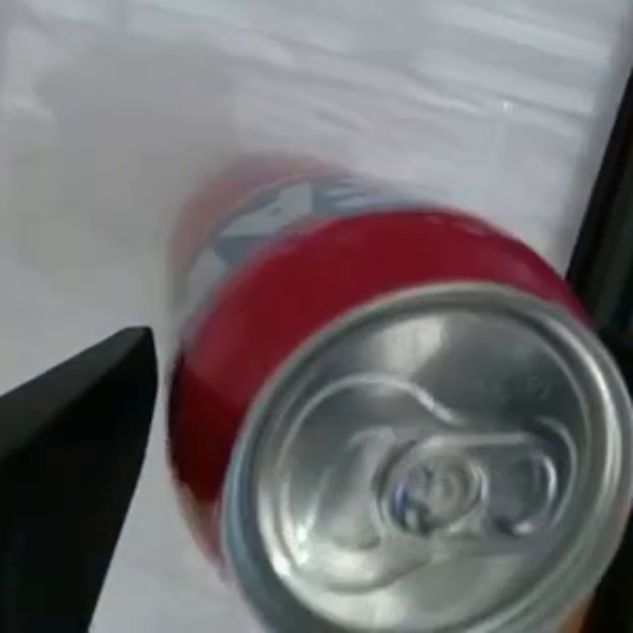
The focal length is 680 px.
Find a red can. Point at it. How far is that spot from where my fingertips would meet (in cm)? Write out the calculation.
Where the fingertips would meet: pixel (379, 371), depth: about 10.9 cm
Red can: pixel (402, 434), depth: about 8.2 cm
Ahead = object depth - fingertip depth = 8.2 - 10.9 = -2.7 cm
Right of the fingertips: about 0.0 cm
Down from the fingertips: about 0.3 cm
Distance = sqrt(ahead^2 + right^2 + down^2) = sqrt((-2.7)^2 + 0.0^2 + 0.3^2) = 2.7 cm
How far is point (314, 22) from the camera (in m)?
0.19
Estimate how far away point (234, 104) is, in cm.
19.0
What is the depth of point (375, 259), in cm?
8.4
